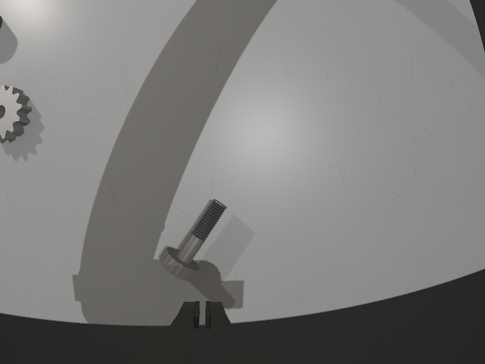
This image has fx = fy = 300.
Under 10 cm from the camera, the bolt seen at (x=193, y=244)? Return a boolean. False
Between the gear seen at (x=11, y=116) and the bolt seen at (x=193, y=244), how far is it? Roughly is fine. 18 cm
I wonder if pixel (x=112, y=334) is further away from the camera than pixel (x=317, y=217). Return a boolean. True
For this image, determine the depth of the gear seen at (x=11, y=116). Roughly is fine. 19 cm
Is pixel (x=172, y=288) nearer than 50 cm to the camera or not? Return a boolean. True
